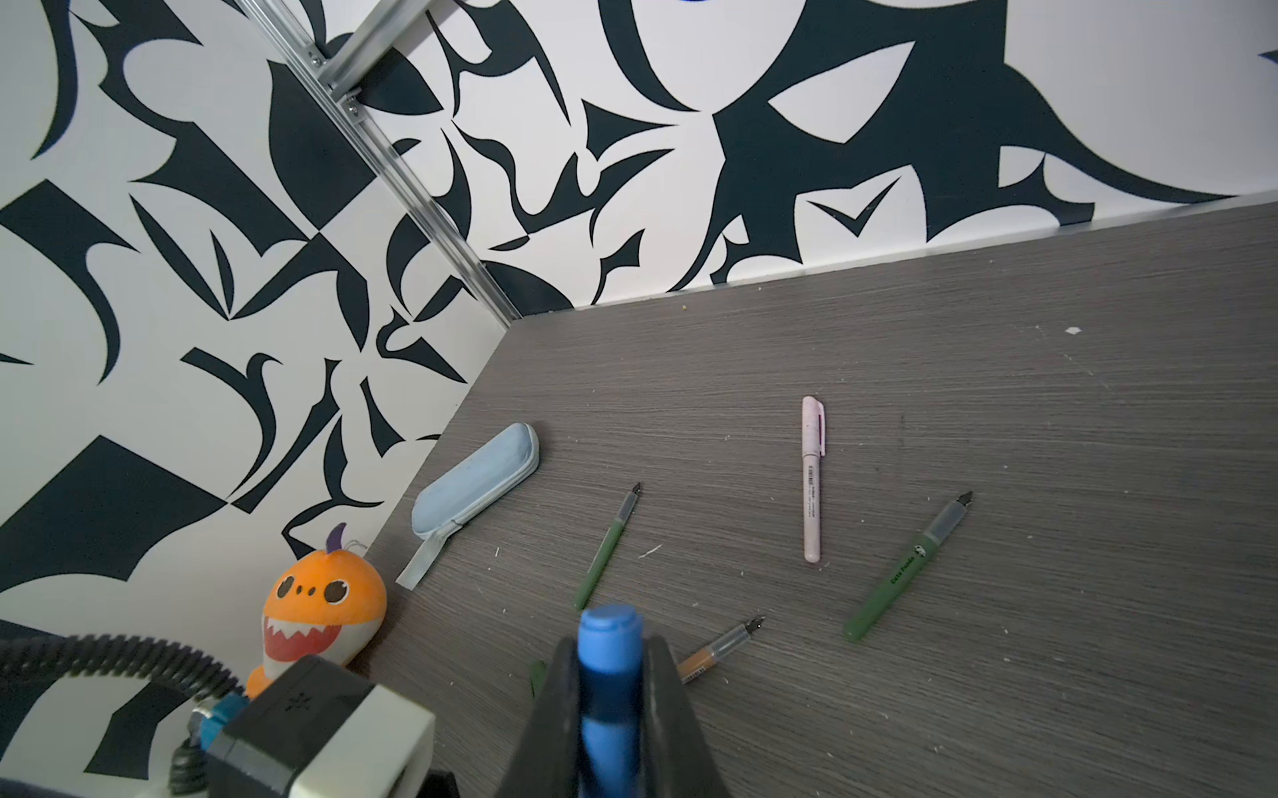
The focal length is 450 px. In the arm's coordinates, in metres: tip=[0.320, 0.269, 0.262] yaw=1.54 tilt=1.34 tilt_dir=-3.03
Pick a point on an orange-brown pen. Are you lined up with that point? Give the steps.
Orange-brown pen: at (734, 638)
Spot straight below the gripper: (618, 657)
Error right in the image ≈ -0.043 m (measured in the arm's xy plane; from this camera angle, the point appears right of the landing spot)
Error up in the image ≈ 0.093 m
Image right, in the arm's axes = (cos(yaw), sin(yaw)) = (cos(1.54), sin(1.54)) = (0.031, 1.000)
Image up, in the arm's axes = (-sin(yaw), cos(yaw)) = (-1.000, 0.031)
Move = error right * image right + error up * image up = -0.043 * (0.031, 1.000) + 0.093 * (-1.000, 0.031) = (-0.094, -0.040) m
Goal = tip + move = (0.320, 0.269) + (-0.094, -0.040) = (0.226, 0.229) m
Distance to move = sqrt((-0.094)^2 + (-0.040)^2) = 0.102 m
Lined up (within 0.02 m)? 0.102 >= 0.02, so no
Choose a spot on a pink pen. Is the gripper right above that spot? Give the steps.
Pink pen: at (814, 411)
Spot straight below the gripper: (618, 657)
Error right in the image ≈ 0.063 m
Error up in the image ≈ 0.246 m
Image right, in the arm's axes = (cos(yaw), sin(yaw)) = (cos(1.54), sin(1.54)) = (0.031, 1.000)
Image up, in the arm's axes = (-sin(yaw), cos(yaw)) = (-1.000, 0.031)
Move = error right * image right + error up * image up = 0.063 * (0.031, 1.000) + 0.246 * (-1.000, 0.031) = (-0.244, 0.071) m
Goal = tip + move = (0.320, 0.269) + (-0.244, 0.071) = (0.076, 0.340) m
Distance to move = sqrt((-0.244)^2 + 0.071^2) = 0.254 m
Lined up (within 0.02 m)? 0.254 >= 0.02, so no
